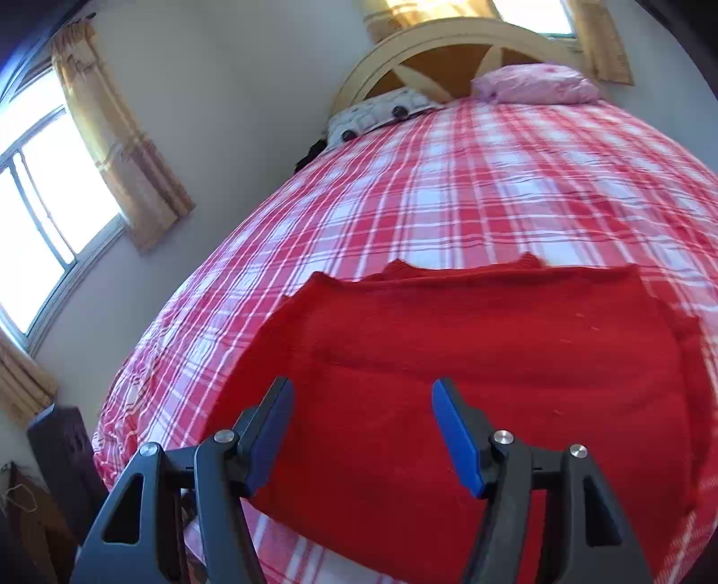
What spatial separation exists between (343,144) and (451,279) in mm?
1157

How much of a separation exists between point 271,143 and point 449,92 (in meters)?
1.33

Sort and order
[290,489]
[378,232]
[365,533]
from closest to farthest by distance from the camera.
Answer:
[365,533] → [290,489] → [378,232]

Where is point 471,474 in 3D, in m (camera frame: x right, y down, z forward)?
(0.032, 0.048, 0.065)

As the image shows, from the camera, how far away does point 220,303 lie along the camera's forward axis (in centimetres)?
46.3

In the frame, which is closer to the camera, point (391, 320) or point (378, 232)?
point (391, 320)

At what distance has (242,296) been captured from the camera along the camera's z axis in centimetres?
44.4

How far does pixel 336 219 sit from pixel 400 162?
270 mm

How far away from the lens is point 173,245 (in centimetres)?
124.7

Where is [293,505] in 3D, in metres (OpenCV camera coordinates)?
(-0.049, 0.140, 0.157)

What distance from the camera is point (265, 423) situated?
82 mm

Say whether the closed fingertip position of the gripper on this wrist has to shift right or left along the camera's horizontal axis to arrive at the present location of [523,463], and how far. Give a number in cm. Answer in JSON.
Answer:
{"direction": "right", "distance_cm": 4.4}

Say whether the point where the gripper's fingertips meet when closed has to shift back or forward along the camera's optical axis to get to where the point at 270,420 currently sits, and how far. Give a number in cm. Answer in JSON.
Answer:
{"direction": "back", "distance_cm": 4.3}

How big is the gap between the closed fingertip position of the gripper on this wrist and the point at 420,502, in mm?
90

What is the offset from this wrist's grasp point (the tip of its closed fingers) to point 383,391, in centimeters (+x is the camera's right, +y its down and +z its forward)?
(1.5, 2.5, 7.2)

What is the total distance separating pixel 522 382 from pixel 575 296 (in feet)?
0.31

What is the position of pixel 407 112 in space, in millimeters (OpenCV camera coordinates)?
(216, -921, 1040)

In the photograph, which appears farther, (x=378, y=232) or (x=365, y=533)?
(x=378, y=232)

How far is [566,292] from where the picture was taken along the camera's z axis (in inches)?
7.37

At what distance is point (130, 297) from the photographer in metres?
1.06

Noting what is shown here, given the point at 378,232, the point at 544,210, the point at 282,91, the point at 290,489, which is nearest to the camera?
the point at 290,489

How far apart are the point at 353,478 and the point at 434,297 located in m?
0.17

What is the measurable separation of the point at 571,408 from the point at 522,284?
11.7 centimetres

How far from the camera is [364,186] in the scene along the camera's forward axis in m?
0.57

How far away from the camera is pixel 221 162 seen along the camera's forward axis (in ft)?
4.68

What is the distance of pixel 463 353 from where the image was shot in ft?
0.64

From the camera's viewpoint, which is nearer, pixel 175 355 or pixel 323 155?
pixel 175 355
